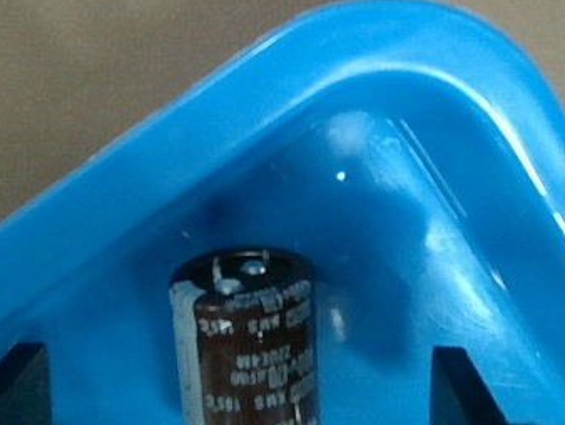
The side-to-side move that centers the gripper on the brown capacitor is 0.5 cm right.
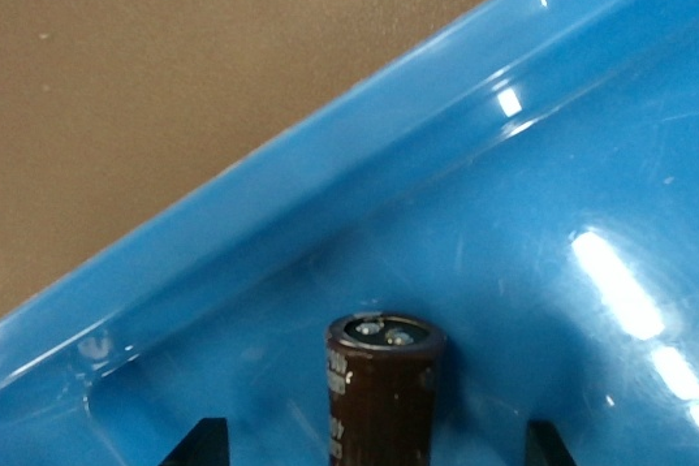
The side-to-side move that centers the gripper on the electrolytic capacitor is 0.4 cm right.
